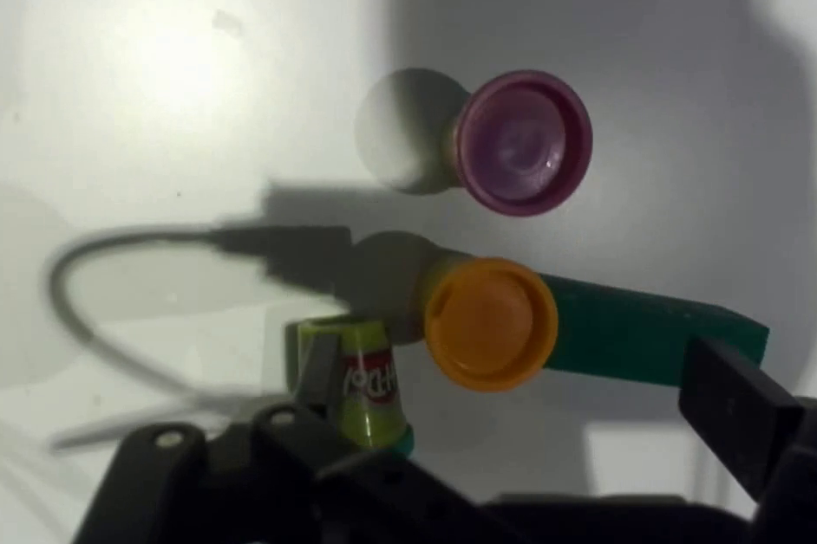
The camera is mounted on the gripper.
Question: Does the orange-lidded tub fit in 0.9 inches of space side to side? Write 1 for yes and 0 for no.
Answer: 0

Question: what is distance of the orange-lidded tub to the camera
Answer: roughly 9.6 inches

